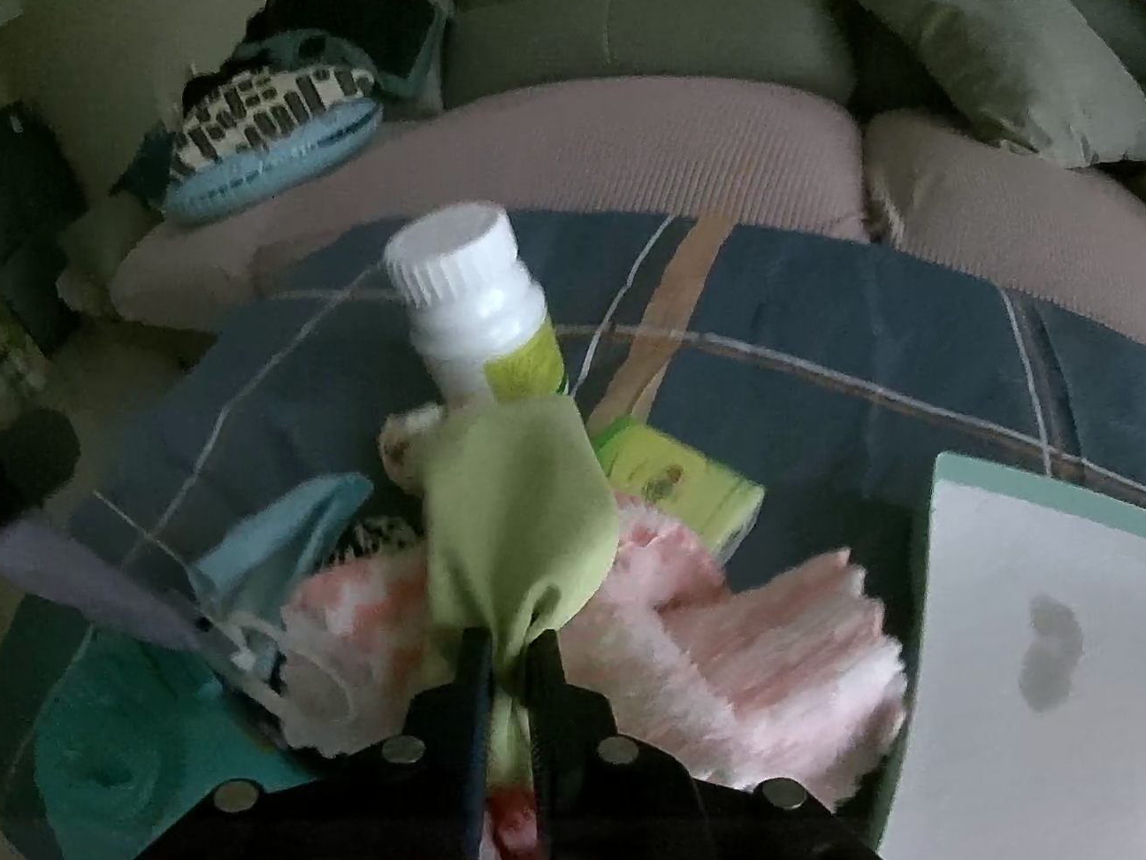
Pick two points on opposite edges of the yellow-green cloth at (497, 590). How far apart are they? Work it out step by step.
Physical size ≈ 4.2 cm
Endpoints: (428, 590), (595, 590)
Size in the image = 595 − 428 = 167 px
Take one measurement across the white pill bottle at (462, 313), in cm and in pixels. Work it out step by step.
Physical size ≈ 5.3 cm
Endpoints: (411, 332), (539, 286)
Size in the image = √((539 − 411)² + (332 − 286)²) = 136 px
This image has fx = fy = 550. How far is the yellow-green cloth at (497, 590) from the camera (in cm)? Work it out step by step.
Depth = focal length × physical size ÷ size in the image = 550 × 4.2 ÷ 167 = 13.8 cm
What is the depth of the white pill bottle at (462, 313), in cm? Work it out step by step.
Depth = focal length × physical size ÷ size in the image = 550 × 5.3 ÷ 136 = 21.4 cm
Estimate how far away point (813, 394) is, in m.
0.201
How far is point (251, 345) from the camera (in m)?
0.359
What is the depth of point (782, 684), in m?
0.111
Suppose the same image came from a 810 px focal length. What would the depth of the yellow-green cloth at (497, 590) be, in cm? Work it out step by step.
Depth = focal length × physical size ÷ size in the image = 810 × 4.2 ÷ 167 = 20.4 cm
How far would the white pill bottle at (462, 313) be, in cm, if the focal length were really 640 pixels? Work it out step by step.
Depth = focal length × physical size ÷ size in the image = 640 × 5.3 ÷ 136 = 24.9 cm
